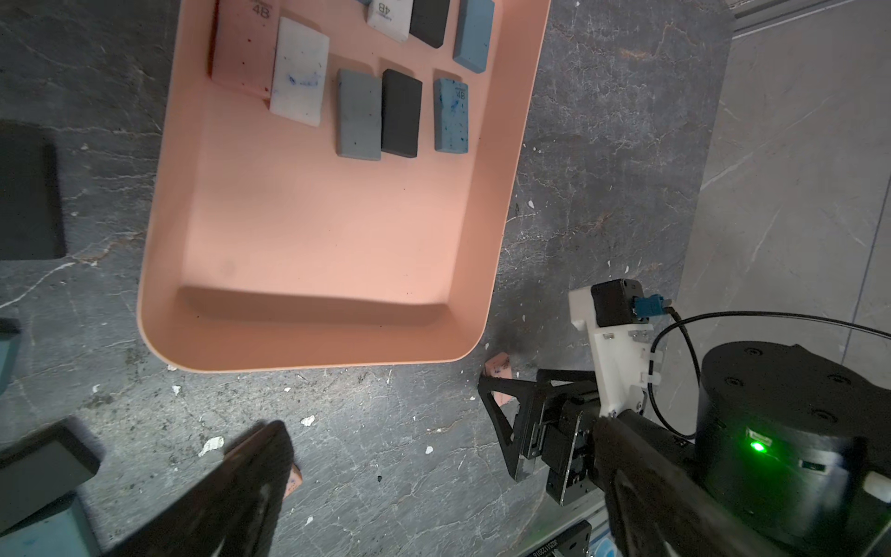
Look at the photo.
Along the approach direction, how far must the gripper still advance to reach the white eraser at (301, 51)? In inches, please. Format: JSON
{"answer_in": 5.1}
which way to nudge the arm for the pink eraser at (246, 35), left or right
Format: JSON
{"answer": "left"}
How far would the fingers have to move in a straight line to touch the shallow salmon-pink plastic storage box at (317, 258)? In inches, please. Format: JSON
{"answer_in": 5.3}
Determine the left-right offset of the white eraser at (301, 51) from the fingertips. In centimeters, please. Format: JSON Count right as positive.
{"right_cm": -7.4}
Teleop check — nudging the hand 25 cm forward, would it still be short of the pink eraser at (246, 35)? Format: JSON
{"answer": false}
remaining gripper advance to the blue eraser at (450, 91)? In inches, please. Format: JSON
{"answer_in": 6.9}
